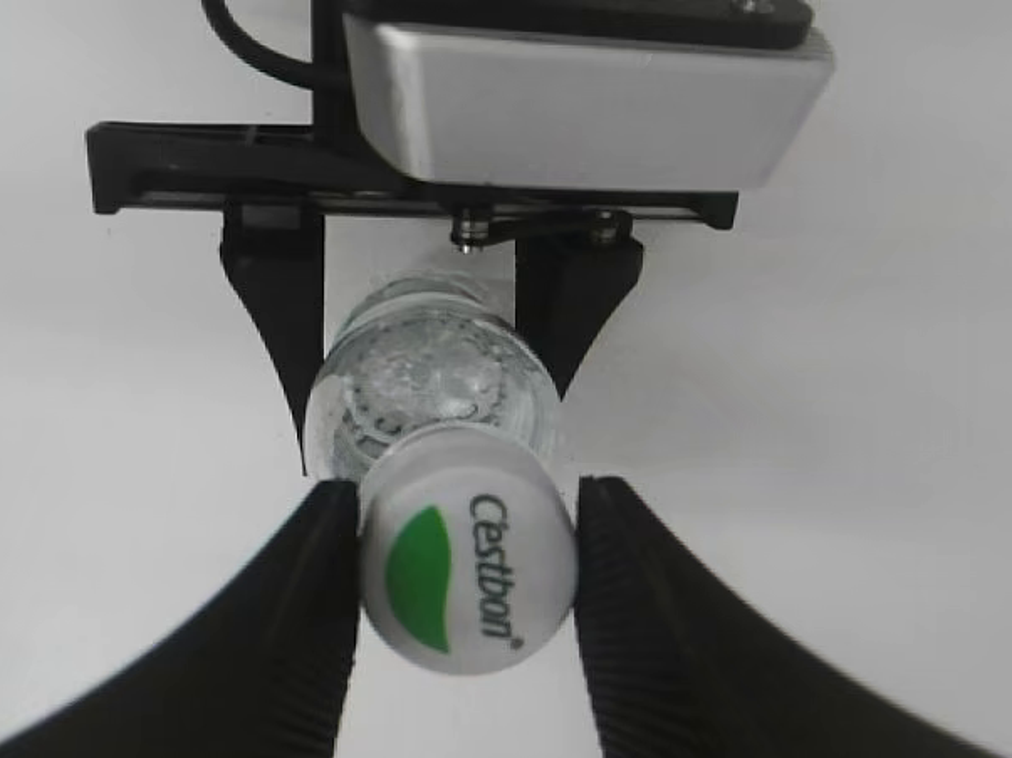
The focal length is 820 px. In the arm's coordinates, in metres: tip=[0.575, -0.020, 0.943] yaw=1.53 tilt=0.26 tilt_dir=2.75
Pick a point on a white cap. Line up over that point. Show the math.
White cap: at (469, 537)
Spot straight below the gripper: (471, 544)
Gap right in the image: about -0.001 m
Gap up in the image: about 0.007 m
Image right, in the arm's axes = (cos(yaw), sin(yaw)) = (cos(1.53), sin(1.53)) = (0.041, 0.999)
Image up, in the arm's axes = (-sin(yaw), cos(yaw)) = (-0.999, 0.041)
Move = gap right * image right + gap up * image up = -0.001 * (0.041, 0.999) + 0.007 * (-0.999, 0.041) = (-0.007, -0.001) m
Goal = tip + move = (0.575, -0.020) + (-0.007, -0.001) = (0.568, -0.021) m
Distance to move = sqrt((-0.007)^2 + (-0.001)^2) = 0.007 m
Lined up to begin with (within 0.02 m)? 0.007 < 0.02, so yes
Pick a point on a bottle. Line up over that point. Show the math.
Bottle: at (432, 406)
Spot straight below the gripper: (471, 544)
Gap right in the image: about -0.003 m
Gap up in the image: about 0.013 m
Image right, in the arm's axes = (cos(yaw), sin(yaw)) = (cos(1.53), sin(1.53)) = (0.041, 0.999)
Image up, in the arm's axes = (-sin(yaw), cos(yaw)) = (-0.999, 0.041)
Move = gap right * image right + gap up * image up = -0.003 * (0.041, 0.999) + 0.013 * (-0.999, 0.041) = (-0.013, -0.002) m
Goal = tip + move = (0.575, -0.020) + (-0.013, -0.002) = (0.562, -0.022) m
Distance to move = sqrt((-0.013)^2 + (-0.002)^2) = 0.013 m
Lined up to begin with (within 0.02 m)? 0.013 < 0.02, so yes
